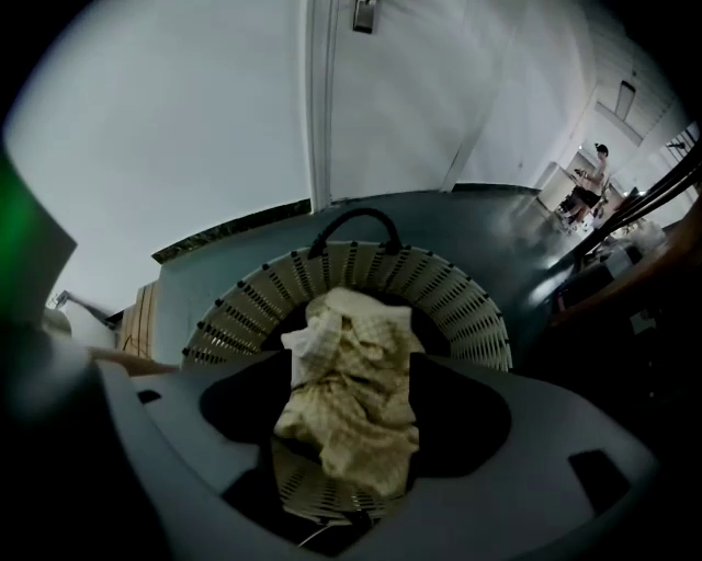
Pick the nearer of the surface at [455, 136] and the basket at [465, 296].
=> The basket at [465, 296]
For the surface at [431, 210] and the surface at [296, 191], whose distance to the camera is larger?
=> The surface at [431, 210]
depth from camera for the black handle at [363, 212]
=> Approx. 185 mm
